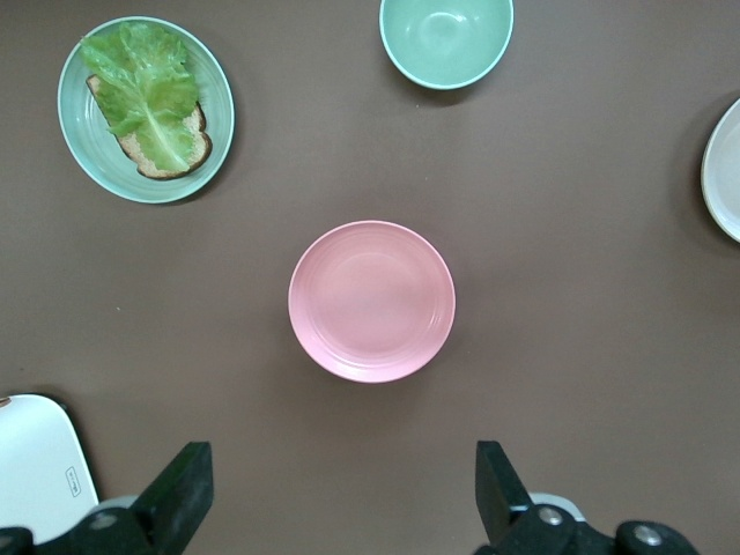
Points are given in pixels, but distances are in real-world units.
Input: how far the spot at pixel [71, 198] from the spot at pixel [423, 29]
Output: approx 46.3 cm
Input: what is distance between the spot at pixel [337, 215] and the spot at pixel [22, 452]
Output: It comes to 45.4 cm.
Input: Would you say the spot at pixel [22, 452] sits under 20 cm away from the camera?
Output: No
